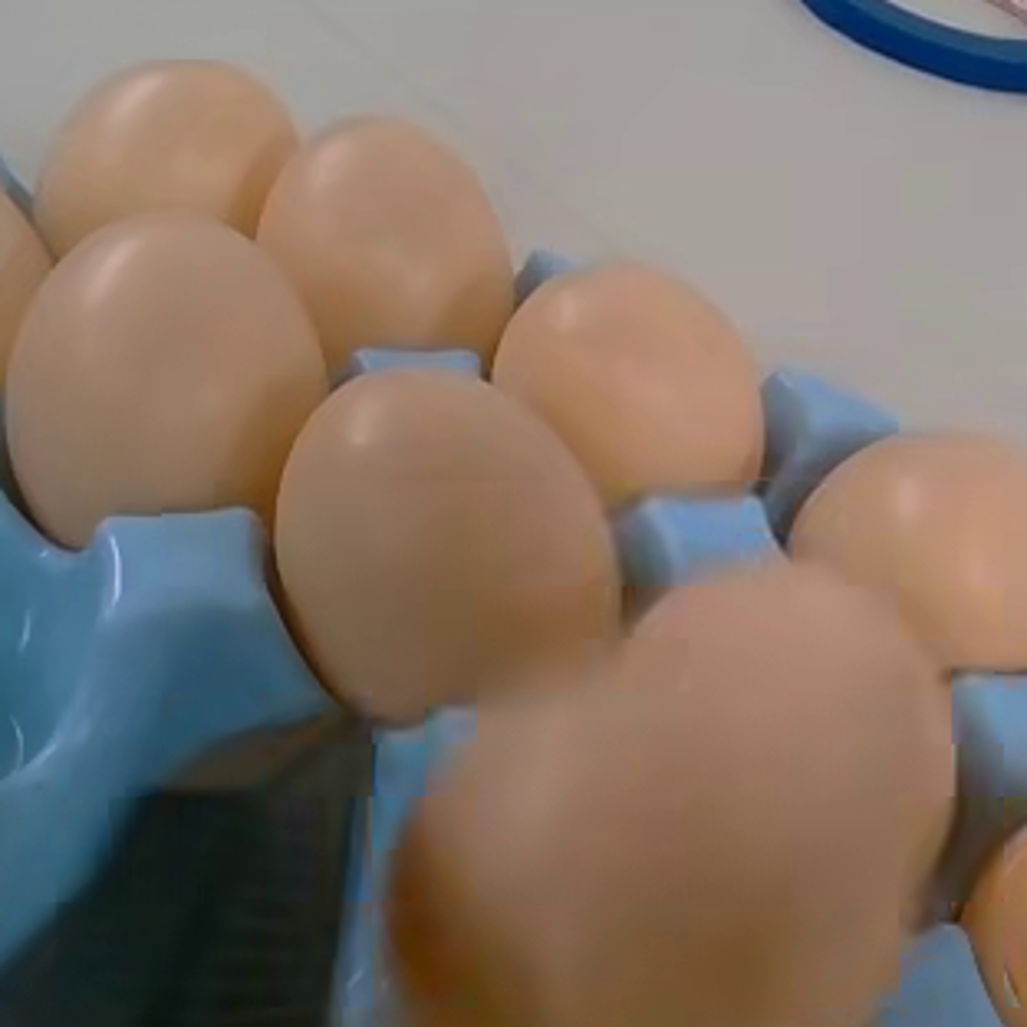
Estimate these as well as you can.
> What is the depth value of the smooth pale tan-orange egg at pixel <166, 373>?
6.1 in
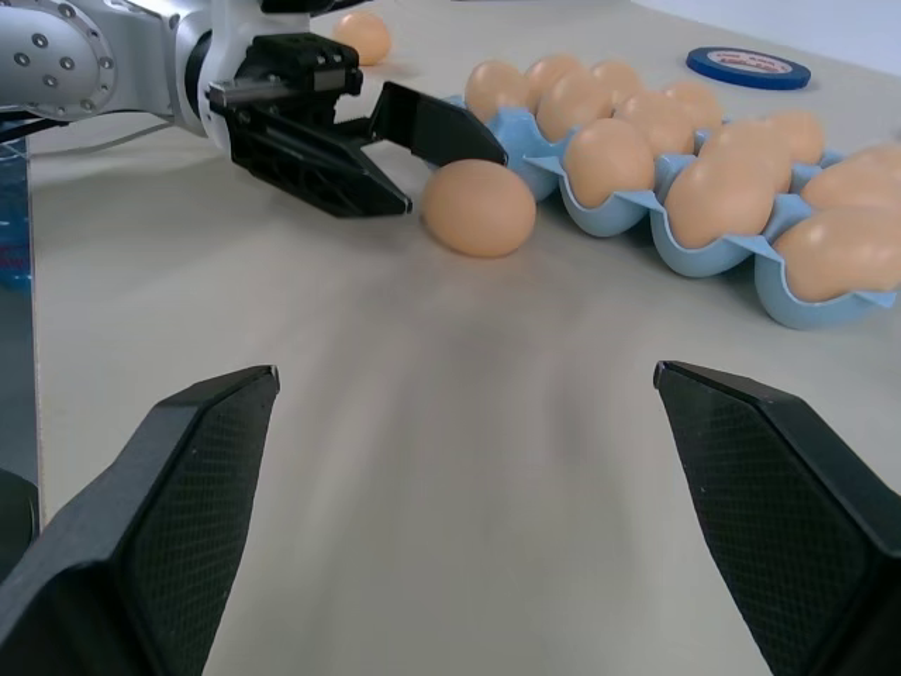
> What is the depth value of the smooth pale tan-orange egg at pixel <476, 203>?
9.1 in
